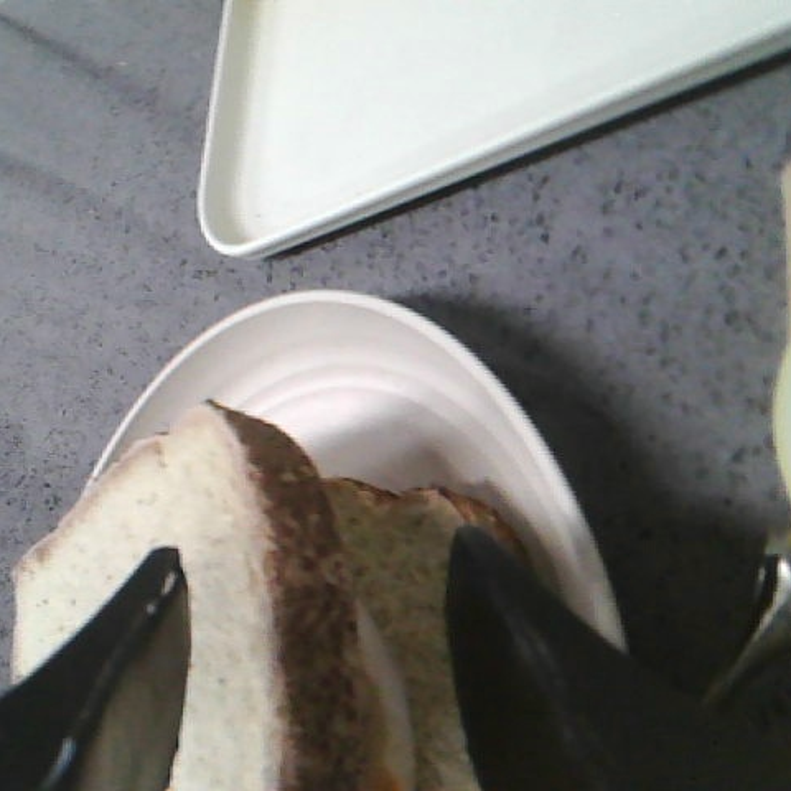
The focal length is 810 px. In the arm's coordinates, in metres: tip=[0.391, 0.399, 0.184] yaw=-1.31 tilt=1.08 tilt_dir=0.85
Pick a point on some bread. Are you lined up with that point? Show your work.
Bread: pixel (285, 712)
Where the gripper would land if lowered straight down: (559, 641)
Gap right in the image ≈ -0.017 m
Gap up in the image ≈ -0.013 m
Image right, in the arm's axes = (cos(yaw), sin(yaw)) = (cos(-1.31), sin(-1.31)) = (0.258, -0.966)
Image up, in the arm's axes = (-sin(yaw), cos(yaw)) = (0.966, 0.258)
Move = gap right × image right + gap up × image up = -0.017 × (0.258, -0.966) + (-0.013) × (0.966, 0.258) = (-0.017, 0.013) m
New position = tip + move = (0.391, 0.399) + (-0.017, 0.013) = (0.374, 0.412) m
Length of the move = √((-0.017)² + 0.013²) = 0.021 m
Lined up (within 0.02 m)? 0.021 ≥ 0.02, so no
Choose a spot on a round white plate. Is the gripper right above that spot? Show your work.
Round white plate: pixel (376, 391)
Where the gripper would land if lowered straight down: (559, 641)
Gap right in the image ≈ -0.033 m
Gap up in the image ≈ 0.061 m
Image right, in the arm's axes = (cos(yaw), sin(yaw)) = (cos(-1.31), sin(-1.31)) = (0.258, -0.966)
Image up, in the arm's axes = (-sin(yaw), cos(yaw)) = (0.966, 0.258)
Move = gap right × image right + gap up × image up = -0.033 × (0.258, -0.966) + 0.061 × (0.966, 0.258) = (0.050, 0.048) m
New position = tip + move = (0.391, 0.399) + (0.050, 0.048) = (0.441, 0.447) m
Length of the move = √(0.050² + 0.048²) = 0.069 m
Lined up (within 0.02 m)? 0.069 ≥ 0.02, so no
